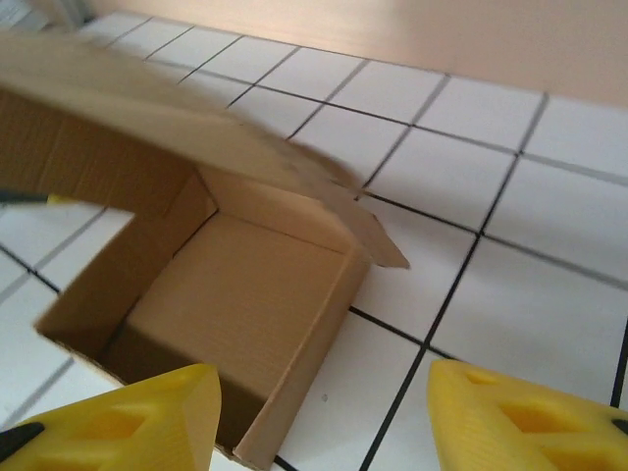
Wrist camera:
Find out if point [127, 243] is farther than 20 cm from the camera yes
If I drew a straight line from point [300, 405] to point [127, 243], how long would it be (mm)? about 158 mm
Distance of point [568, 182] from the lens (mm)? about 307 mm
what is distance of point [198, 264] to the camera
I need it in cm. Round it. about 30 cm
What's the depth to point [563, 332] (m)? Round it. about 0.23 m
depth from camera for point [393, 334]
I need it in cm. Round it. about 25 cm
